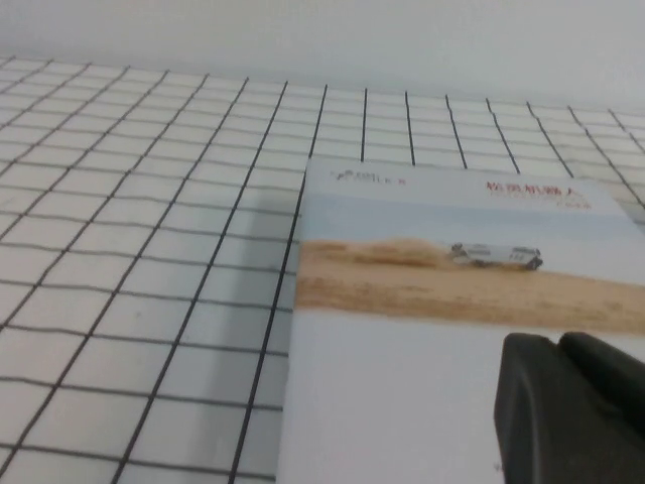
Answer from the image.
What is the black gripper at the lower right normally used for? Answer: It is used for grasping and holding objects.
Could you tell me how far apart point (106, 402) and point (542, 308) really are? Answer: 22.4 centimetres
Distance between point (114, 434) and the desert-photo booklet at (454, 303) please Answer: 17.7 centimetres
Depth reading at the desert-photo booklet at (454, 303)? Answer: 31.1 centimetres
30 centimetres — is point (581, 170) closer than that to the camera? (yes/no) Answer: no
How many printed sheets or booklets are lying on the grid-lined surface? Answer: Just one
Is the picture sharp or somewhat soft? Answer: Somewhat soft and blurry
